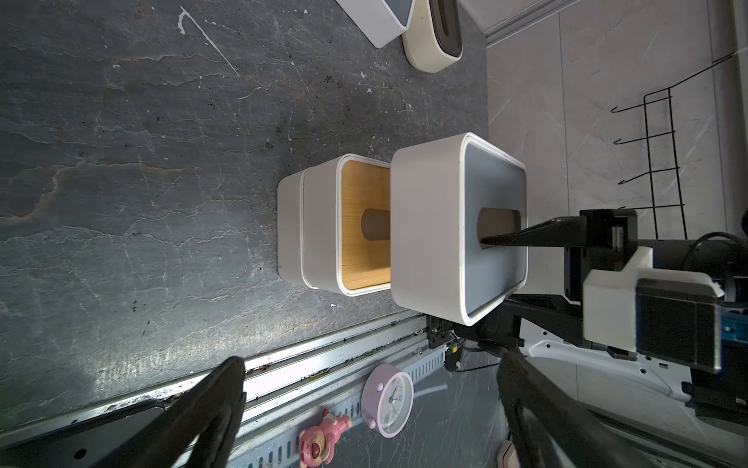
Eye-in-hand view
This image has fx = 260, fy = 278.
Seen from the wrist camera, the toy sits off the gripper axis vertically, at 0.257 metres down.
The off-center distance of the toy from the gripper centerline is 0.064 metres to the left.
Counting only the direction the gripper points, the toy is ahead of the jaw tips by 0.102 metres.
